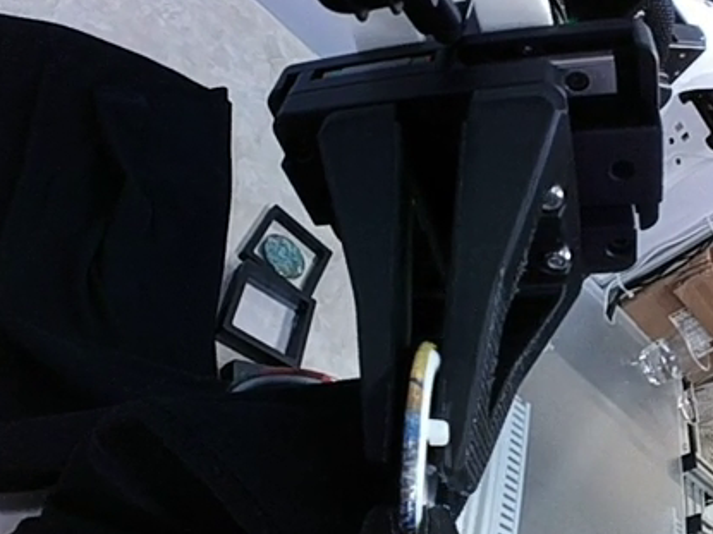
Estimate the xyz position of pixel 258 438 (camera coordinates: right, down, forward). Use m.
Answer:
(-0.020, 0.035, 0.117)

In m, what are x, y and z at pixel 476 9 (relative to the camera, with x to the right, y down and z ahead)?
(0.029, -0.063, 0.136)

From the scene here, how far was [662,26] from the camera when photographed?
0.181 metres

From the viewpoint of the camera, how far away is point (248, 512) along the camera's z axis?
4.21 inches

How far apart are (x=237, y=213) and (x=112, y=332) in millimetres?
172

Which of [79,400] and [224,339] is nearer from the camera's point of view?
[79,400]

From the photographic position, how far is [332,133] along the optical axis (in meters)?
0.133

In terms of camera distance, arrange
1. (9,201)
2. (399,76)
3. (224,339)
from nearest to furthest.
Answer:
(399,76) → (9,201) → (224,339)

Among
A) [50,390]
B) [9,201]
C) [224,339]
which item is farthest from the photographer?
[224,339]

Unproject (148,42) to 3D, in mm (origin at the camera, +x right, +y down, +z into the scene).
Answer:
(-203, -213, 531)

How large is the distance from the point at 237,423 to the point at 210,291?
329mm

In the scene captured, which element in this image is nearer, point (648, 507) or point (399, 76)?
point (399, 76)

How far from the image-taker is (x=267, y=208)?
0.533 meters

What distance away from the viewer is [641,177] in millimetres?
138

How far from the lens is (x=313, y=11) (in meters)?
0.685

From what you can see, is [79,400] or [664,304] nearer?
[79,400]

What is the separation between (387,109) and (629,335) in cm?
88.8

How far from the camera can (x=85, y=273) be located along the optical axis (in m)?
0.377

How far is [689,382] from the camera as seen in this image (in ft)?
3.182

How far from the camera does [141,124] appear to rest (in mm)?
457

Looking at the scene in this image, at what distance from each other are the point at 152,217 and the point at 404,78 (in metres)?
0.336

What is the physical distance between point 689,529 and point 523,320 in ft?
2.735
